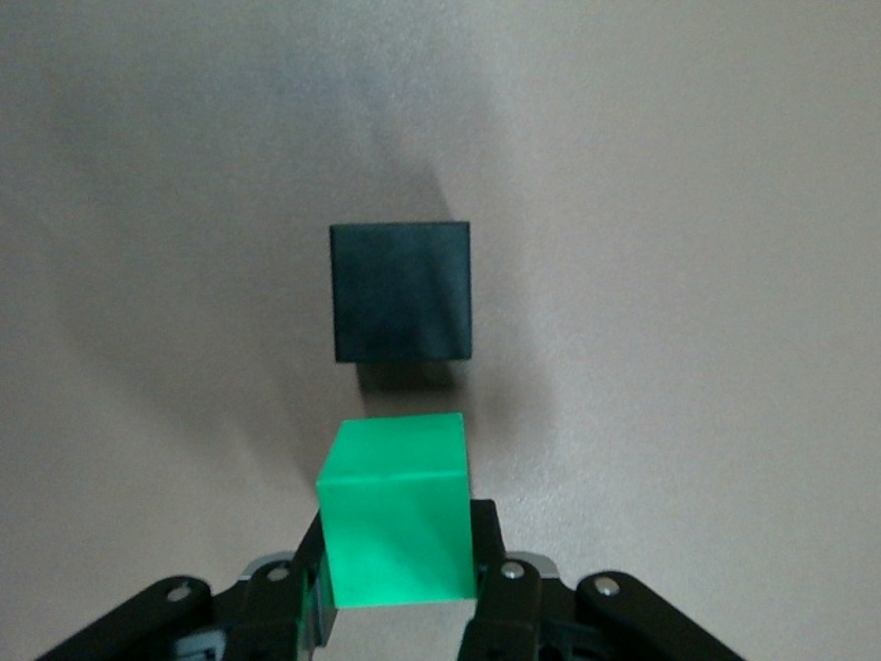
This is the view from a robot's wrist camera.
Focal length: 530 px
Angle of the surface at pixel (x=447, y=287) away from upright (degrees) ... 86
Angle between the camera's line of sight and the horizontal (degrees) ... 84
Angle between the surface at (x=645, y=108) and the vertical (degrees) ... 90
